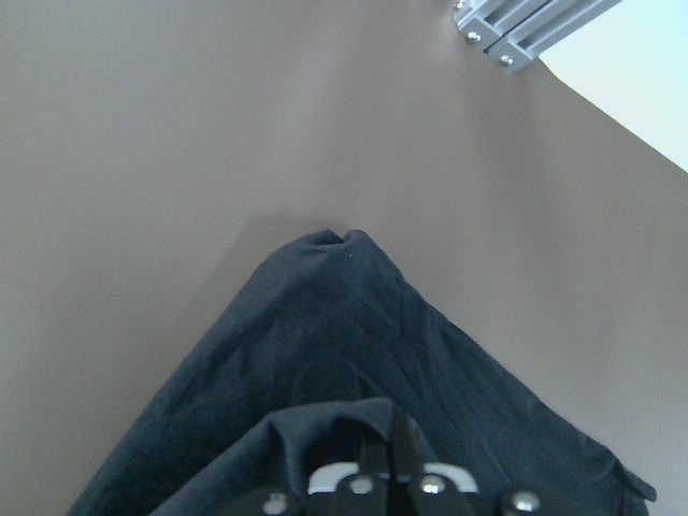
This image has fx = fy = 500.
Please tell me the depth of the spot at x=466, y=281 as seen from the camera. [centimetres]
That's 34.4 centimetres.
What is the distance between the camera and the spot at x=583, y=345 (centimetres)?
It's roughly 38.0 centimetres from the lens.
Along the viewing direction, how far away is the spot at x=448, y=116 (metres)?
I'd estimate 0.366 metres.
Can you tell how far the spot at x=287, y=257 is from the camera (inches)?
Depth: 11.2 inches.
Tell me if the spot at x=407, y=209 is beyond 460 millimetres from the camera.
Nope.
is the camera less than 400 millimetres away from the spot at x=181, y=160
Yep.
